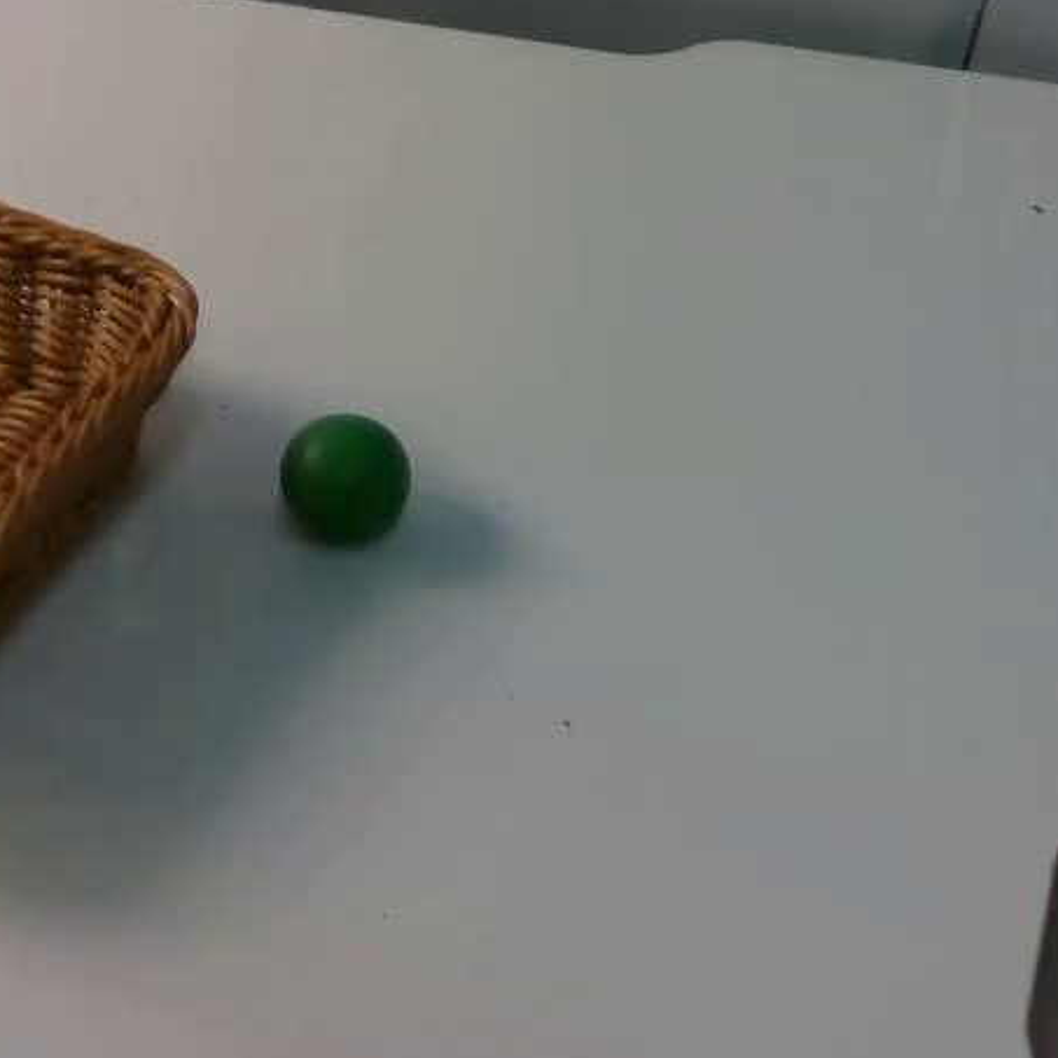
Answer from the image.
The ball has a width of 4.5 cm.
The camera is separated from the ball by 48.0 cm.
